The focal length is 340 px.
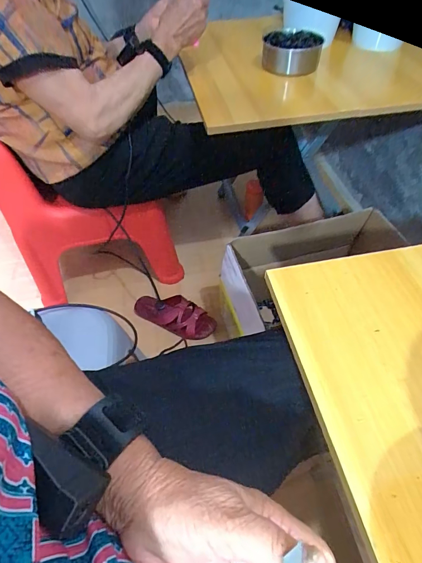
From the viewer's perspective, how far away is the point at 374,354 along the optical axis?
342mm

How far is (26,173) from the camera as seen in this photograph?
0.717 meters

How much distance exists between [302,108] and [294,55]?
131mm

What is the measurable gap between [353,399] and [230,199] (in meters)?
1.108

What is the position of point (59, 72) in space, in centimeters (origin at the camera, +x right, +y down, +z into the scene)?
(-23.3, -32.2, 52.9)

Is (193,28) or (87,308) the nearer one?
(87,308)

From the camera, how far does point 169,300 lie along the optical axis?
0.965 meters

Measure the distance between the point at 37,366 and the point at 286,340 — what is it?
0.231 metres

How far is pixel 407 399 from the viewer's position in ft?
1.032

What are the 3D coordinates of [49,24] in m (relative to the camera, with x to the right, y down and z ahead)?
(-0.235, -0.373, 0.499)

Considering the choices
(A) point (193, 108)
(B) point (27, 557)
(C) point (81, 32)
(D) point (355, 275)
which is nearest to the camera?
(B) point (27, 557)

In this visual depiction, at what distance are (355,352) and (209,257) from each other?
0.778 metres

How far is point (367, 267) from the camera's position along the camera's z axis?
40.4cm

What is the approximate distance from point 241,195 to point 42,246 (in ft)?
2.452

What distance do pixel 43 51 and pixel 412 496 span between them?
0.692 m

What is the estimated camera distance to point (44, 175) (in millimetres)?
703

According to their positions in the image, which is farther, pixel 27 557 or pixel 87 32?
pixel 87 32

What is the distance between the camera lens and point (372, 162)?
3.794ft

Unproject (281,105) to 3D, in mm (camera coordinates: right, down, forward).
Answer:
(177, -441, 860)

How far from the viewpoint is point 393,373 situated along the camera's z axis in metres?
0.330

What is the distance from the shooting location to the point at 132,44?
752 millimetres

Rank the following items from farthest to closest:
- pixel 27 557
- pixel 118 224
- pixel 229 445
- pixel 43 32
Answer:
1. pixel 118 224
2. pixel 43 32
3. pixel 229 445
4. pixel 27 557
